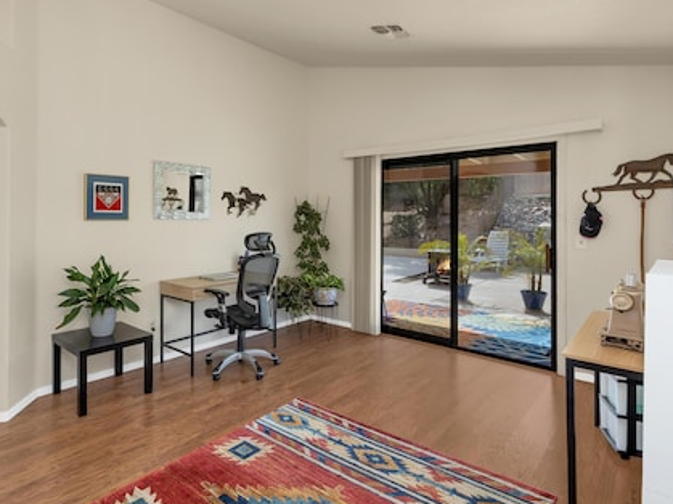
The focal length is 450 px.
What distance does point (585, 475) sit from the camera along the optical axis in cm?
268

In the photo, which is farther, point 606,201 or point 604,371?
point 606,201

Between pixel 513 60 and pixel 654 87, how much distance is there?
1047 millimetres

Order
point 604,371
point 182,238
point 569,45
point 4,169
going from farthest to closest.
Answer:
point 182,238 > point 569,45 > point 4,169 > point 604,371

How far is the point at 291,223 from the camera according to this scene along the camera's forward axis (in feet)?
18.1

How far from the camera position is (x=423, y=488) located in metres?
2.42

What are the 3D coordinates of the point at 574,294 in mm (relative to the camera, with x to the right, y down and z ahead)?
(1985, 344, 4159)

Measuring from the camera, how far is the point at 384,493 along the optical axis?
235cm

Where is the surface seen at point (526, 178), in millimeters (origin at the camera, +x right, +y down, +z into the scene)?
(1737, -703, 4429)

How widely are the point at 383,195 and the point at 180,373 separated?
302 centimetres

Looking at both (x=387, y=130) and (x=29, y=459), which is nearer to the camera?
(x=29, y=459)

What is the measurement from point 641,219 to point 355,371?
259 centimetres

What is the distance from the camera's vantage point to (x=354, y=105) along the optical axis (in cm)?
529

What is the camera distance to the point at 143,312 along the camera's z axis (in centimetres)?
387

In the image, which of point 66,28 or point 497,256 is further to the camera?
point 497,256

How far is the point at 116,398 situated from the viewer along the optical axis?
3.19 meters

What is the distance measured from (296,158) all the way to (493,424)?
361 cm

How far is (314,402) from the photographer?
3.38 meters

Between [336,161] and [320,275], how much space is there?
1415 millimetres

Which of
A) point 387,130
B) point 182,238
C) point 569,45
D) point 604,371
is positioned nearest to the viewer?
point 604,371

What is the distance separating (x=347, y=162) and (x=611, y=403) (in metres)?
3.47

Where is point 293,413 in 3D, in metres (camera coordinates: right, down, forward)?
(-0.32, 1.11, 3.16)

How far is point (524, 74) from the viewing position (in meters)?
4.27
